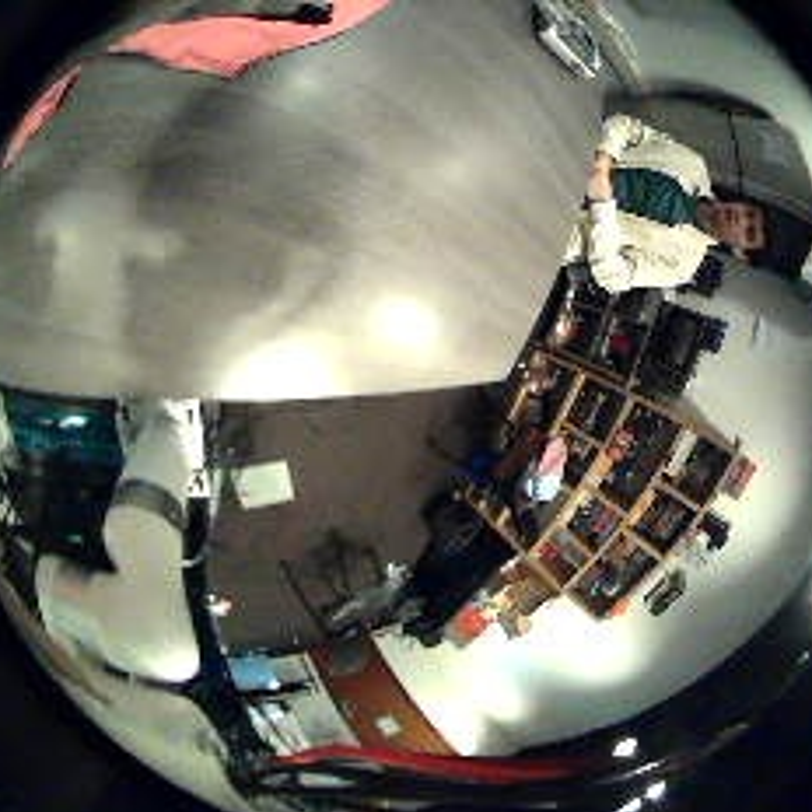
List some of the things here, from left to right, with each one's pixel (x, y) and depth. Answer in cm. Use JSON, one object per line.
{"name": "black office chair", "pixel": [341, 582], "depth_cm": 188.7}
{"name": "pink cloth", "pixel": [554, 456], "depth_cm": 124.7}

